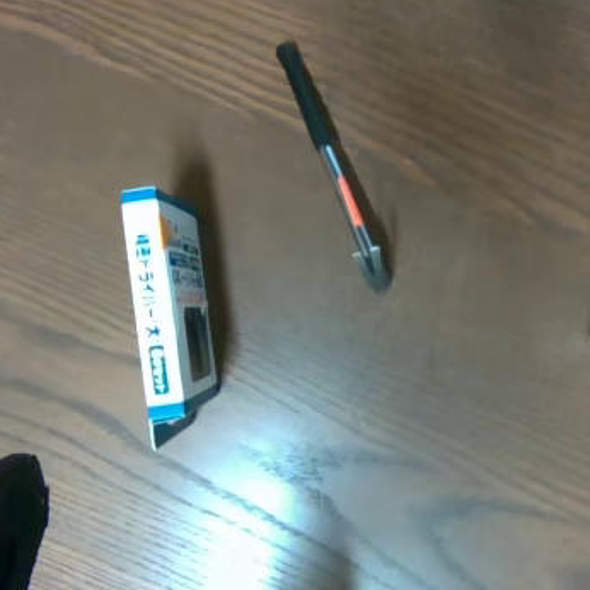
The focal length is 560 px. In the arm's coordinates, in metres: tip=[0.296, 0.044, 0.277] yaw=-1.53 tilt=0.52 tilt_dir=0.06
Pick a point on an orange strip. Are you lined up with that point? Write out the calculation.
Orange strip: at (341, 181)
Where the gripper would land: (351, 357)
Error right in the image ≈ -0.006 m
Error up in the image ≈ 0.119 m
Image right, in the arm's axes = (cos(yaw), sin(yaw)) = (cos(-1.53), sin(-1.53)) = (0.041, -0.999)
Image up, in the arm's axes = (-sin(yaw), cos(yaw)) = (0.999, 0.041)
Move = error right · image right + error up · image up = -0.006 · (0.041, -0.999) + 0.119 · (0.999, 0.041) = (0.119, 0.011) m
Target = tip + move = (0.296, 0.044) + (0.119, 0.011) = (0.415, 0.055) m
Distance to move = √(0.119² + 0.011²) = 0.120 m
Lined up (within 0.02 m)? 0.120 ≥ 0.02, so no
